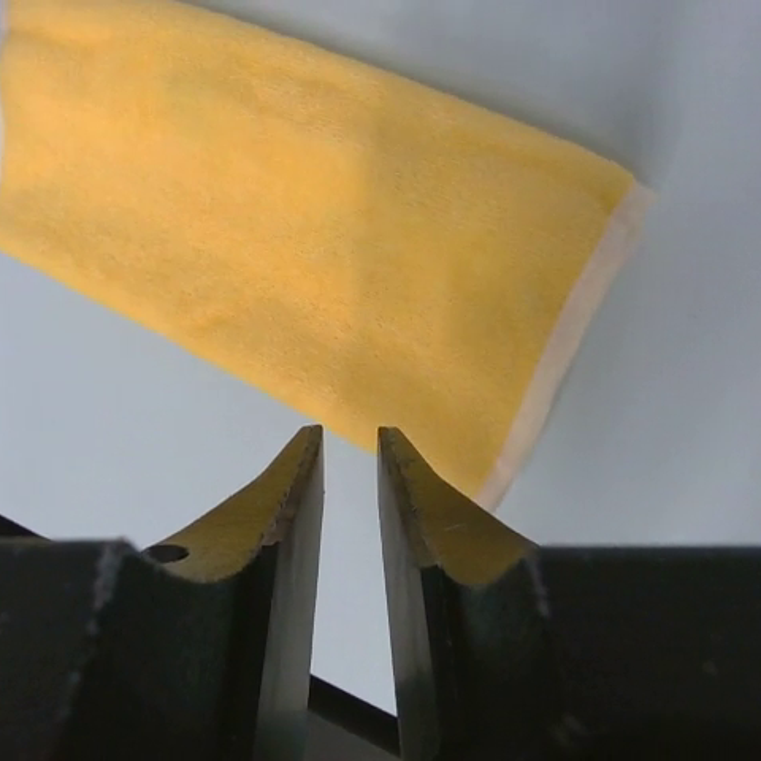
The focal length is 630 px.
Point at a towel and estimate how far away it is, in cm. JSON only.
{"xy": [297, 238], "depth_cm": 23.5}
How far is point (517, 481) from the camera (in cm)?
23.4
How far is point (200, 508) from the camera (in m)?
0.31
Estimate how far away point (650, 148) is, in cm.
18.6
